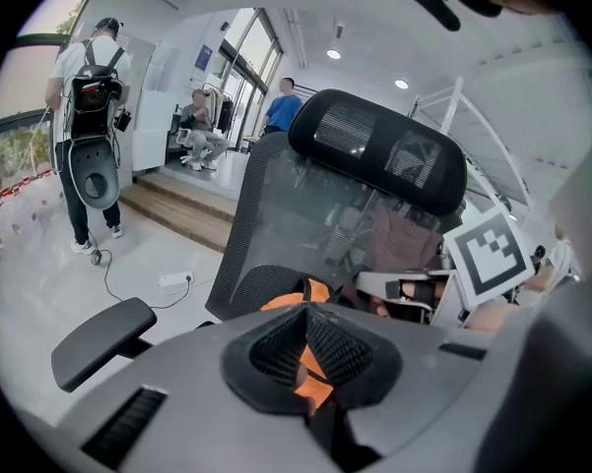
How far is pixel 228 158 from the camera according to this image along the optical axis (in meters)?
3.165

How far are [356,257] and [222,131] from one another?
156.61 inches

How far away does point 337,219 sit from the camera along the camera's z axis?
0.302 meters

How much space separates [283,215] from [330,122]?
0.206m

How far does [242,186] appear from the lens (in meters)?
0.309

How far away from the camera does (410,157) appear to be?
0.703ft

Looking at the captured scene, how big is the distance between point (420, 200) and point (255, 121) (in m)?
6.626

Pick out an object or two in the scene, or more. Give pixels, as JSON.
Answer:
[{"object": "person", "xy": [122, 70]}, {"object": "bag", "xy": [285, 301]}]

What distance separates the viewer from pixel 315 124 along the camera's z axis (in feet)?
0.736

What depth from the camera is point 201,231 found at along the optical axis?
1.216 m

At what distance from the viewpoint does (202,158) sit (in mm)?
1927

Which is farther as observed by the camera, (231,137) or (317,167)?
(231,137)

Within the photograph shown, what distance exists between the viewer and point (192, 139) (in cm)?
158.0

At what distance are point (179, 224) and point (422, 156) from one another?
1634 mm

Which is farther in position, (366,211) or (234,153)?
(234,153)

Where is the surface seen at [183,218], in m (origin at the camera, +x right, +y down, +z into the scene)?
(-1.091, -0.161, 1.252)

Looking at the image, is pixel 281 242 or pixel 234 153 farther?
pixel 234 153

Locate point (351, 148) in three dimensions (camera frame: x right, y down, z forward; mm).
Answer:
(103, -165, 242)
